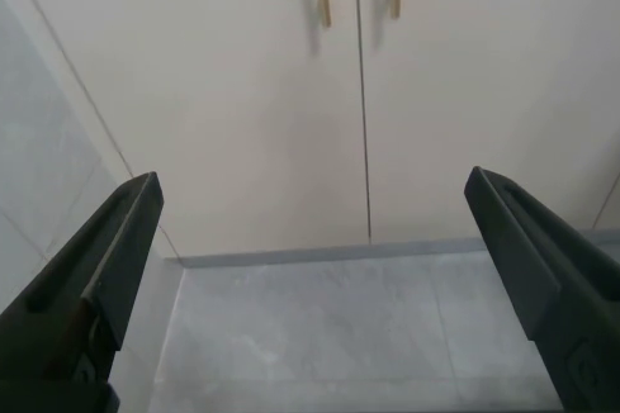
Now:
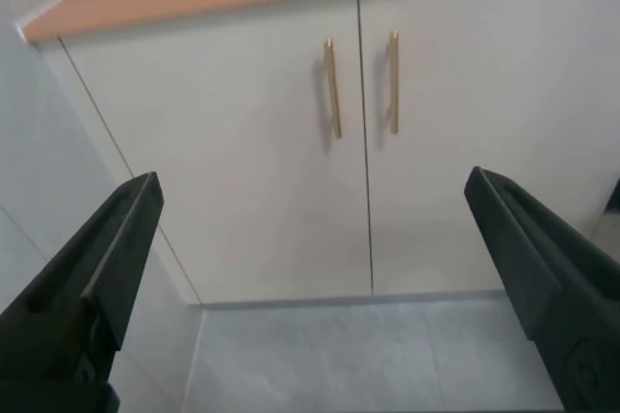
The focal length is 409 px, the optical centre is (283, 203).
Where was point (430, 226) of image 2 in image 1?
[437, 154]
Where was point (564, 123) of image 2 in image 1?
[603, 9]
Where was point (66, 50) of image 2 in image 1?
out of view
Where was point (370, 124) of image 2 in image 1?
[366, 13]
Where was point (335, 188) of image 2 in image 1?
[325, 103]
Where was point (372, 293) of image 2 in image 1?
[369, 242]
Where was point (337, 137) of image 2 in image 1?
[326, 26]
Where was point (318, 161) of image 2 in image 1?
[305, 66]
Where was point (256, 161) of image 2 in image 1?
[231, 67]
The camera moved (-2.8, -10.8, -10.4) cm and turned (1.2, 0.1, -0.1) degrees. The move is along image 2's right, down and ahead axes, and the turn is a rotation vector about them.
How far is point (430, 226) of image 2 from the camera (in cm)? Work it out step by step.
Match in image 1: (437, 154)
Lens distortion: small
Without the rotation = (437, 154) rotated by (-1.2, -0.1, 0.1) degrees = (436, 163)
Disparity in y = 163 - 226 = -63 px
Pixels from centre = 163 - 203 = -40 px
Depth = (focal length · move down - pixels from centre · move ahead) / disparity = (409 · (-10.8) - (-40) · (-10.4)) / (-63) = (-4417.2 - 416) / (-63) = -4833.2 / (-63) = 76.7 cm
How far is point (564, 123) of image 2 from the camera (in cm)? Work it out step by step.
Match in image 1: (603, 9)
Lens distortion: too large to triangulate
Depth ≈ 59.6 cm
